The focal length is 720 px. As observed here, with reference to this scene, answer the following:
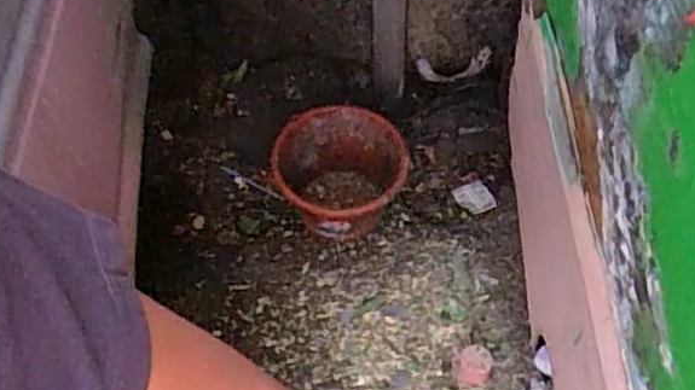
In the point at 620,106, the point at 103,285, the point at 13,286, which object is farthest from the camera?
the point at 620,106

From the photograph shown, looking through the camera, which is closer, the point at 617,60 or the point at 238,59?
the point at 617,60

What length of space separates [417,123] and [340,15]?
30.2cm

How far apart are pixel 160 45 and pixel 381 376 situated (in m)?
0.85

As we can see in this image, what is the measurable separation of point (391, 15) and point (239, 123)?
0.42m

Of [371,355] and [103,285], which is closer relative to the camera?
[103,285]

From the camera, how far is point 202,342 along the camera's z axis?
0.36 metres

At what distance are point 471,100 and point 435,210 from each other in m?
0.26

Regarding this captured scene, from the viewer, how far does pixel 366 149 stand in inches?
59.82

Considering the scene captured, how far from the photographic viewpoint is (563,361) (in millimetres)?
803

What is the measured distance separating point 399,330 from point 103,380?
115.7 centimetres

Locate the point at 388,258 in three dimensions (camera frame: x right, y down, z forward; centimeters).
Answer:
(8.5, 13.3, 148.7)

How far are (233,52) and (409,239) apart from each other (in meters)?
0.58

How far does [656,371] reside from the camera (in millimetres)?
500

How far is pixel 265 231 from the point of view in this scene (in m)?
1.55

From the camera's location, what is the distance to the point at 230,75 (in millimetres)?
1649

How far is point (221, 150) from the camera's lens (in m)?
1.62

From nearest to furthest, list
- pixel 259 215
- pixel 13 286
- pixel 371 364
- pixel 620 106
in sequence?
1. pixel 13 286
2. pixel 620 106
3. pixel 371 364
4. pixel 259 215

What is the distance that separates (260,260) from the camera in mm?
1514

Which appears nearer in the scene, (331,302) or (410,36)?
(331,302)

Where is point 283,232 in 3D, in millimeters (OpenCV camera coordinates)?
(-137, 80, 1536)

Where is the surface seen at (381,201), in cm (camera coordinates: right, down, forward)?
(6.5, 1.2, 137.7)

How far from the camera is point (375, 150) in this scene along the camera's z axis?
1.52 meters
